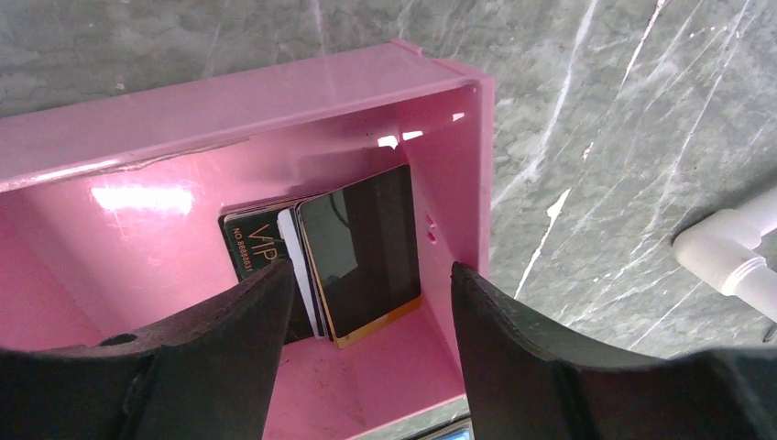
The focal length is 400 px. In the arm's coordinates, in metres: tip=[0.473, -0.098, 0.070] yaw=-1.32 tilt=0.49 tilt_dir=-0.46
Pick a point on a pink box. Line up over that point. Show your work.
Pink box: pixel (114, 210)
Spot straight below the gripper: (346, 219)
Offset right in the picture ≈ -0.094 m
Offset up in the picture ≈ 0.013 m
Picture right, in the arm's axes = (cos(yaw), sin(yaw)) = (cos(-1.32), sin(-1.32)) = (0.248, -0.969)
Picture up, in the arm's axes = (-sin(yaw), cos(yaw)) = (0.969, 0.248)
Move = offset right × picture right + offset up × picture up = -0.094 × (0.248, -0.969) + 0.013 × (0.969, 0.248) = (-0.011, 0.094) m
Target = tip + move = (0.473, -0.098) + (-0.011, 0.094) = (0.462, -0.004) m
Length of the move = √((-0.011)² + 0.094²) = 0.095 m
Lined up before moving (within 0.02 m)? 0.095 ≥ 0.02, so no
